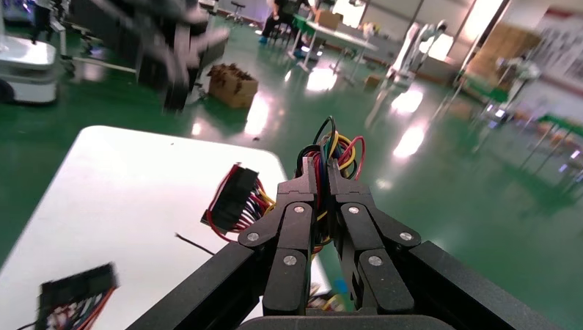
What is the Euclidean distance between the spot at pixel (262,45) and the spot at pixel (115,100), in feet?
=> 11.6 ft
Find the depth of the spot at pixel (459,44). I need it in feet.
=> 24.5 ft
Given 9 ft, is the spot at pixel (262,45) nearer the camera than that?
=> No
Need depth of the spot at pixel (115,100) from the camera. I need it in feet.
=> 8.0 ft
